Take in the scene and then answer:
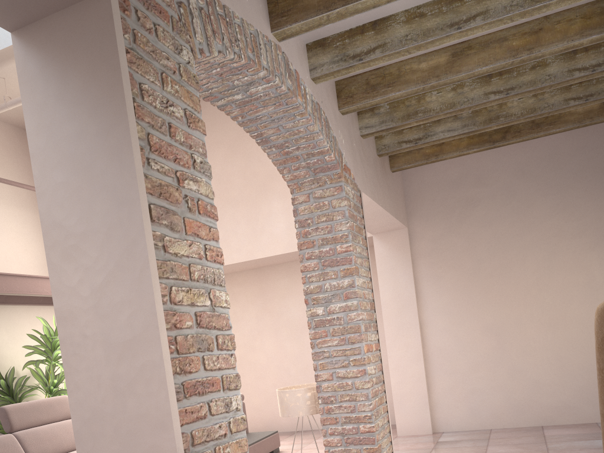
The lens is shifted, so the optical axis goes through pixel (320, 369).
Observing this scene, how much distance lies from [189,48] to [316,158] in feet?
5.31

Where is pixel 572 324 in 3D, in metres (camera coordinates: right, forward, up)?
(2.51, 5.31, 0.45)

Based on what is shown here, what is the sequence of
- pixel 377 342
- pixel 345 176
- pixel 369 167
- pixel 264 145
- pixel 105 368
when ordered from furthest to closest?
pixel 369 167 > pixel 377 342 > pixel 345 176 > pixel 264 145 > pixel 105 368

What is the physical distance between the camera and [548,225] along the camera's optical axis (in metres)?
5.30

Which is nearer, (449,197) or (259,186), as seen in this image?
(449,197)

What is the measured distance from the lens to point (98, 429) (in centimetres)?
169

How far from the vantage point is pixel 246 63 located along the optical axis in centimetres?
239

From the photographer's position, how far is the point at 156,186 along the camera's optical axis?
1.63m

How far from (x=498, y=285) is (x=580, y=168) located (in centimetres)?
131

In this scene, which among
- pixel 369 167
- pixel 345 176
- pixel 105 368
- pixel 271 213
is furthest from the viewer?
pixel 271 213

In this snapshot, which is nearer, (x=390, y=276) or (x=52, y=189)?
(x=52, y=189)

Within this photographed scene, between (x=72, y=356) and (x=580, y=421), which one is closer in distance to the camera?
(x=72, y=356)

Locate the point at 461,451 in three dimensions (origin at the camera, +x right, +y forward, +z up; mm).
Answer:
(1288, 4867, -748)

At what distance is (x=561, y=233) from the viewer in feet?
17.3

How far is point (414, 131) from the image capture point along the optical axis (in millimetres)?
4517

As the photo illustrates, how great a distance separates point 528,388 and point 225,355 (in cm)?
438

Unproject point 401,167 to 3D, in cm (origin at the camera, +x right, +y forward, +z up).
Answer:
(78, 511, 193)

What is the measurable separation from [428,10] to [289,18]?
0.82m

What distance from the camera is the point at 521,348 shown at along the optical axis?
18.0 ft

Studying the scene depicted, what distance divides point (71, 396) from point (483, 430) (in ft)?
15.4

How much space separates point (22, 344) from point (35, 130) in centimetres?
527

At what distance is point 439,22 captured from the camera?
2.87 m

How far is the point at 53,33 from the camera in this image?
1.60 meters
